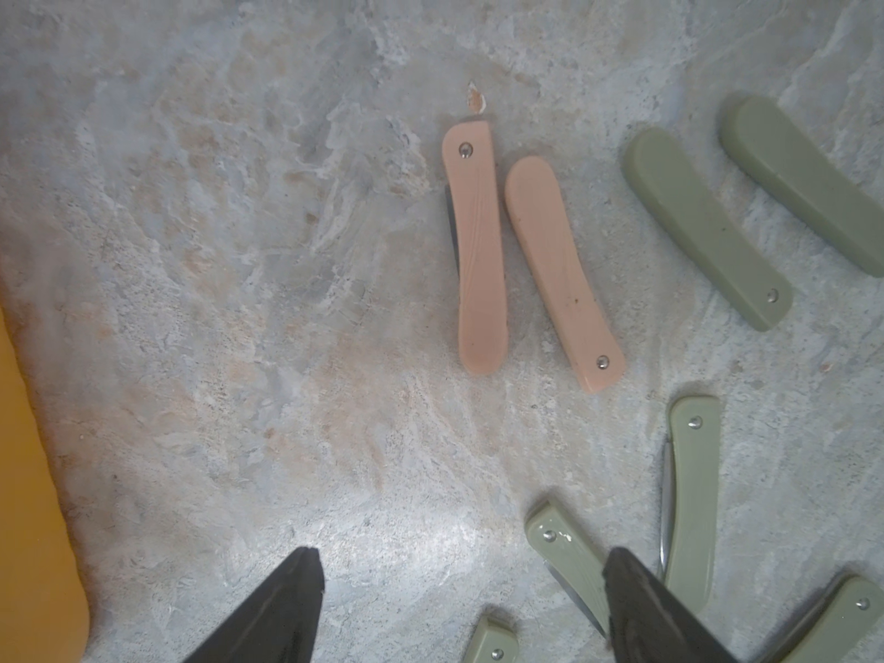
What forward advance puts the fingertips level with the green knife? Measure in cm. Approximately 5.4 centimeters.
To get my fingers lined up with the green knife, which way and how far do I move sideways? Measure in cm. Roughly 4.9 centimeters right.
